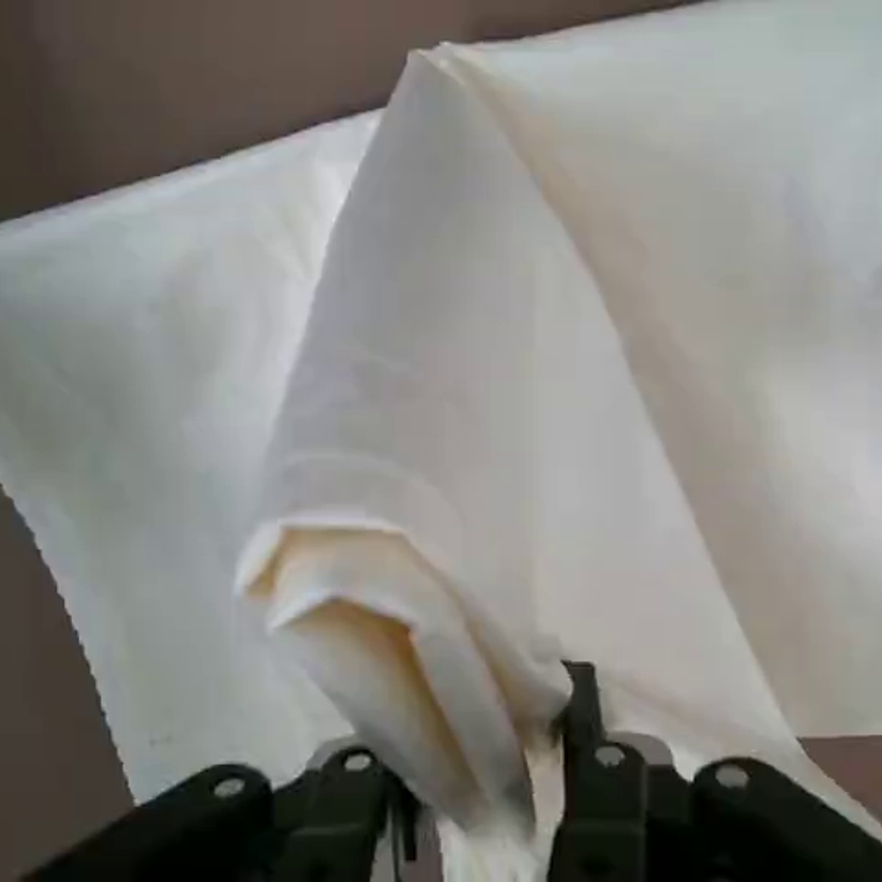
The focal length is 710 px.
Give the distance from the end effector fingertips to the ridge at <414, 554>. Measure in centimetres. 5.7 centimeters
